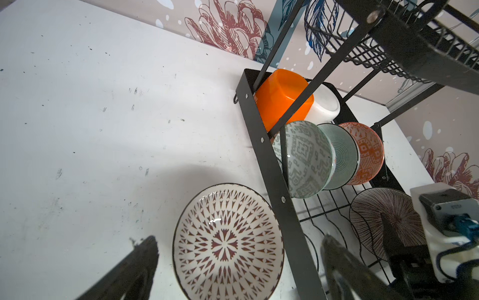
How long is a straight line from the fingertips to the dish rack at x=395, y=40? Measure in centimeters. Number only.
18.1
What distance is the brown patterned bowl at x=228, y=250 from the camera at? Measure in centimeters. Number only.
20.5
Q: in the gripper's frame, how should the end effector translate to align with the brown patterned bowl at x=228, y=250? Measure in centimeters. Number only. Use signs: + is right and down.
(-1.0, 11.0)
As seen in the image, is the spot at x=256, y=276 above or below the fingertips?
below
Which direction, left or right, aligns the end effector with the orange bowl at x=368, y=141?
right
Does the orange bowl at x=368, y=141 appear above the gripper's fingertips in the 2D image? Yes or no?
yes
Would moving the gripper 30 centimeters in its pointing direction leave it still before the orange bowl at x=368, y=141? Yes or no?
no
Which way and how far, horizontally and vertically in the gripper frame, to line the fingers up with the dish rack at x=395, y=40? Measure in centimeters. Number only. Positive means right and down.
(12.3, -9.8)
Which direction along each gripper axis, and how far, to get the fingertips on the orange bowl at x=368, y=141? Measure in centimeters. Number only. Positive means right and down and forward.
(24.4, 4.3, 21.8)
